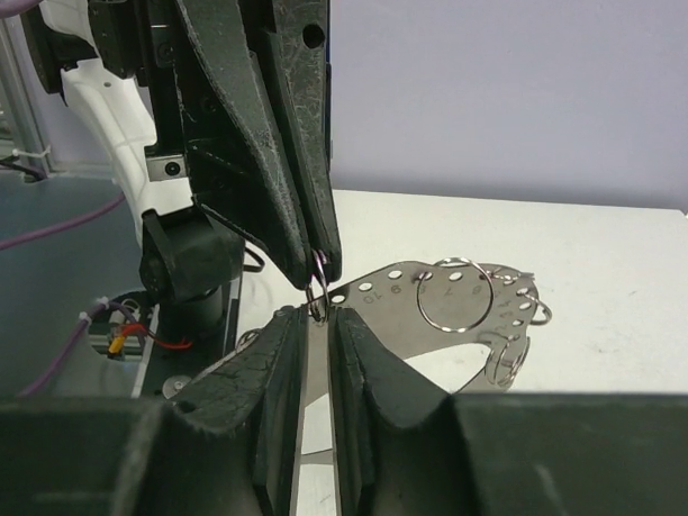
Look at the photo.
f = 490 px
Q: Compare the surface at (35, 129) with the surface at (250, 489): which one is closer to the camera? Answer in a sentence.
A: Between the surface at (35, 129) and the surface at (250, 489), the one more in the foreground is the surface at (250, 489).
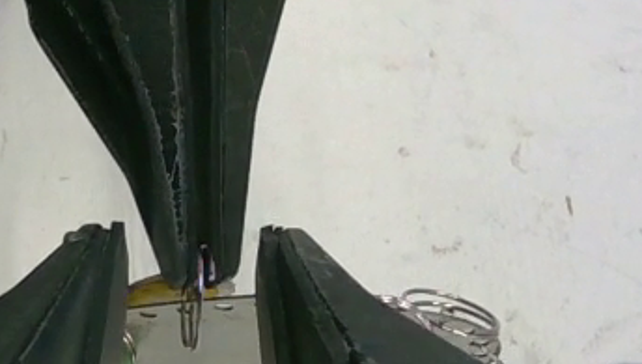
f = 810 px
Q: Compare the surface at (377, 307) with the surface at (340, 196): which one is closer to the camera? Answer in a sentence.
A: Between the surface at (377, 307) and the surface at (340, 196), the one more in the foreground is the surface at (377, 307).
